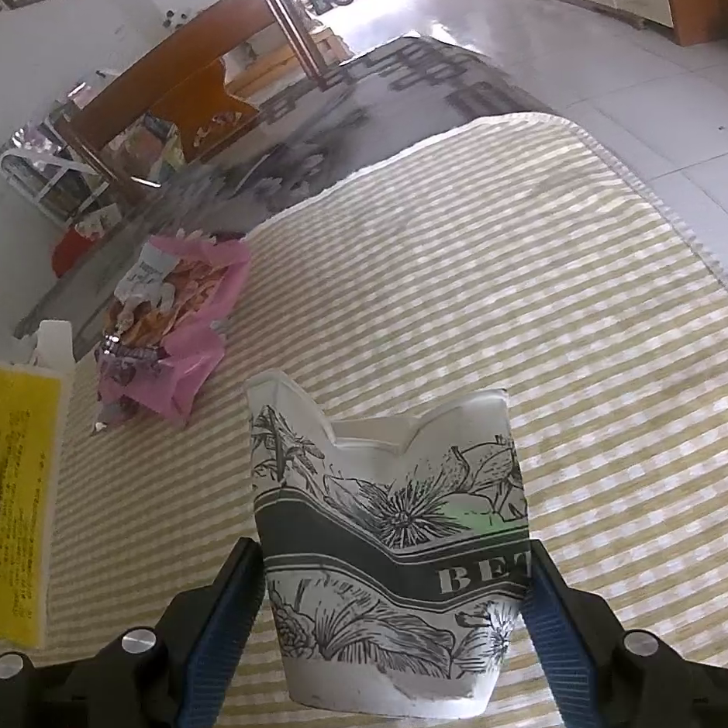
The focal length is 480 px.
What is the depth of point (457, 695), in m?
0.10
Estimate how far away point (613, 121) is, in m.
1.29
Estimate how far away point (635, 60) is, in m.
1.40
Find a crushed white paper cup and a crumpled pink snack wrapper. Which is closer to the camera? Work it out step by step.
Crushed white paper cup: at (388, 529), depth ≈ 10.4 cm
Crumpled pink snack wrapper: at (170, 327), depth ≈ 26.1 cm
Compare the depths: 10.4 < 26.1
Answer: crushed white paper cup
